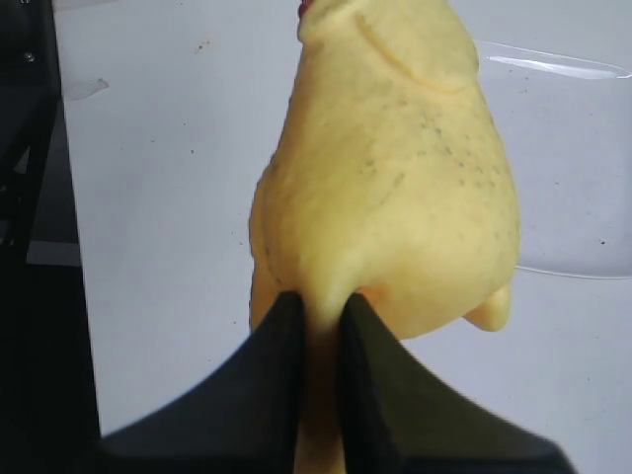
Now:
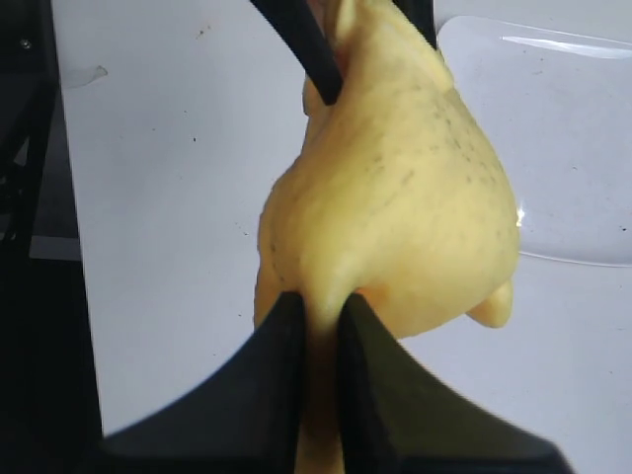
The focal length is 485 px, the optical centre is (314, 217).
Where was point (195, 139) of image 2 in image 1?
[192, 151]
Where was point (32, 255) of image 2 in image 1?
[29, 260]
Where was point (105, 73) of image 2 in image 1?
[106, 86]
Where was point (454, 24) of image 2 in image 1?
hidden
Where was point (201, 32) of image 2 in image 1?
[200, 47]
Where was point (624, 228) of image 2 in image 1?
[603, 242]
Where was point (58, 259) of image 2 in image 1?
[56, 264]
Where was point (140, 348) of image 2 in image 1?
[136, 352]
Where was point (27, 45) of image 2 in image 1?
[30, 58]
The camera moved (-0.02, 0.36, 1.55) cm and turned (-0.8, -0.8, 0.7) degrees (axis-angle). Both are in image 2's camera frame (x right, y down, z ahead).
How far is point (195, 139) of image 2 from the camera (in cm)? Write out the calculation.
Same point in image 1: (192, 151)
Lens distortion: small
Corrected for the turn = (192, 151) rotated by (0.8, 0.8, -0.7) degrees = (198, 146)
Parallax in y = 146 − 139 = 7 px, too small to triangulate
Estimated depth ≈ 44.7 cm
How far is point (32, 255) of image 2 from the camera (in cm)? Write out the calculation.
Same point in image 1: (29, 260)
Lens distortion: small
Corrected for the turn = (29, 260) rotated by (0.8, 0.8, -0.7) degrees = (39, 256)
Parallax in x = 39 − 32 = 7 px, too small to triangulate
Estimated depth ≈ 48.1 cm
